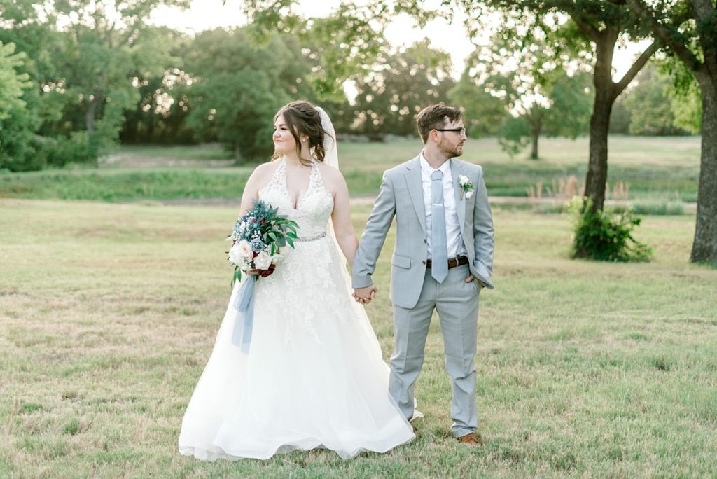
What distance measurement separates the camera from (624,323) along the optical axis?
819cm

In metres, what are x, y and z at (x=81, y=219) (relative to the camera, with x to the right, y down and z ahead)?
(-7.47, -0.54, 19.22)

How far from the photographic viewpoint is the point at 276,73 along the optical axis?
5112 cm

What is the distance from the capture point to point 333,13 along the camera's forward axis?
15.1 m

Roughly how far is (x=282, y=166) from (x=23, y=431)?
2.56 m

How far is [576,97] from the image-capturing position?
45.9 metres

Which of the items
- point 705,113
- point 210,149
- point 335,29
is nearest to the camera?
point 705,113

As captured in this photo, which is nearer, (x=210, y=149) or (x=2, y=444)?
(x=2, y=444)

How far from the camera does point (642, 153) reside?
51.7m

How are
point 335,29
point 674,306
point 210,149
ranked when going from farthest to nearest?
1. point 210,149
2. point 335,29
3. point 674,306

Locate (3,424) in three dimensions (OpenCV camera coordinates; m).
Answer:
(-2.51, 1.31, 5.04)

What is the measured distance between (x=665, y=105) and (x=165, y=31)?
31.0 m

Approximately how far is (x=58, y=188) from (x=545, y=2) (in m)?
24.2

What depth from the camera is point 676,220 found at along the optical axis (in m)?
21.5

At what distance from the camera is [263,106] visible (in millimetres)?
49031

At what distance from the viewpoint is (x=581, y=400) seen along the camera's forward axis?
18.1 ft

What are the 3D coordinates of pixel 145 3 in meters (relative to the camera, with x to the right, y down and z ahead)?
(-12.22, -13.54, 40.94)

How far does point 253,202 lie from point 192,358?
2.55m

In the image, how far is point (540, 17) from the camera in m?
13.5

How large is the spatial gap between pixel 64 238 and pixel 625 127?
227 ft

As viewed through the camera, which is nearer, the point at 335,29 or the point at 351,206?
the point at 335,29

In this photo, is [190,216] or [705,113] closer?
[705,113]

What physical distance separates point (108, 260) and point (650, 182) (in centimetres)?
3012
